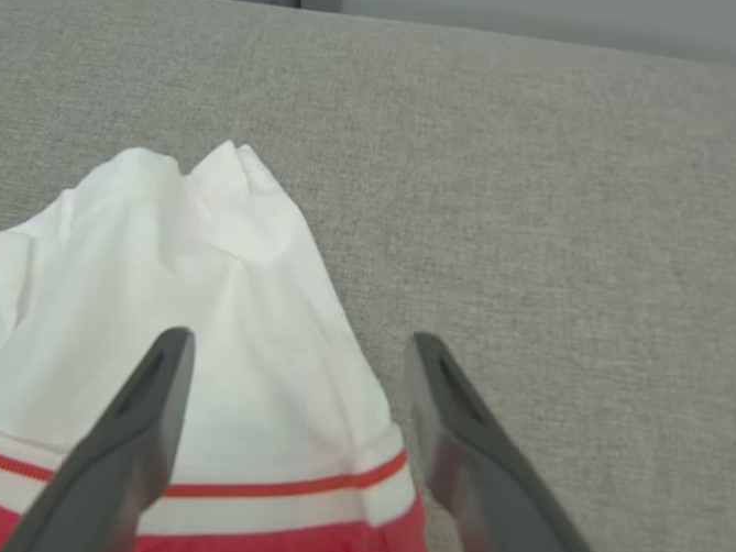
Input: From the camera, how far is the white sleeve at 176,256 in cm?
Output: 15.7 cm
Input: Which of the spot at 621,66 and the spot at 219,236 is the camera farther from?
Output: The spot at 621,66
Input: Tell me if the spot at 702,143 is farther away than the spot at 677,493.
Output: Yep
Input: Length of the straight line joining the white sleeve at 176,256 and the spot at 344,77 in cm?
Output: 10.6 cm
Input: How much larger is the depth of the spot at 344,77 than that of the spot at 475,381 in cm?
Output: 4.9 cm
